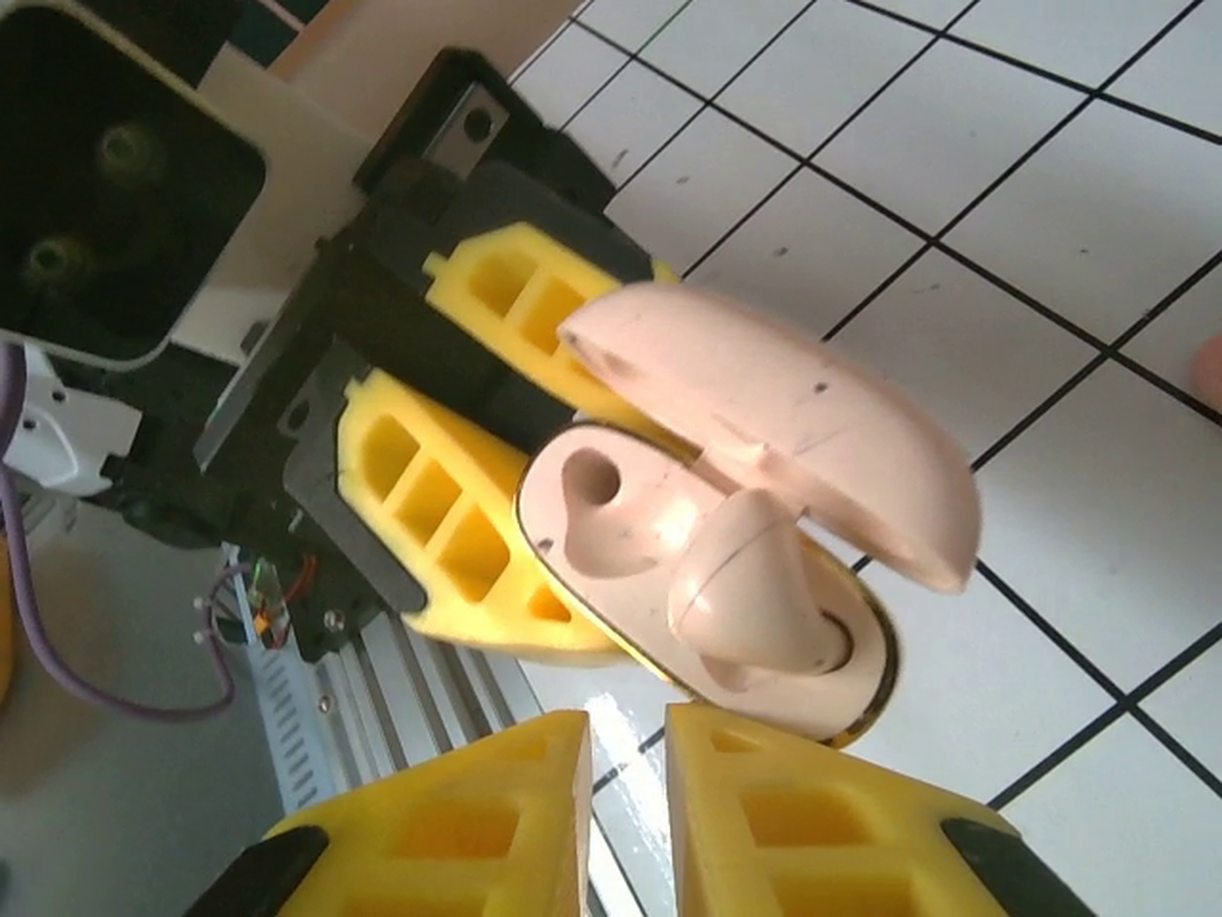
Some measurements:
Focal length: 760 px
**If the box drawn around the earbud located at (739, 602) is expanded until it covers the tile located at (961, 115) too, which vertical edge of the box stays where it was, the right or left one?**
Left.

**If you read the image row by row starting at the top edge, which of the tile located at (961, 115) or the earbud located at (739, 602) comes up first?**
The tile.

**Does the tile located at (961, 115) fail to be farther from the lens than the earbud located at (739, 602)?**
No.

**If both sat the same distance from one lamp, which of the earbud located at (739, 602) or the tile located at (961, 115) would cast the larger shadow?**
The tile.

**If the earbud located at (739, 602) is tapped gently on its left side as the camera sees it, so it shifts a bit, are the tile located at (961, 115) and the earbud located at (739, 602) further apart or closer together afterwards?**
Closer together.

**Should I tell someone to clear more table space for the earbud located at (739, 602) than for the tile located at (961, 115)?**
No.

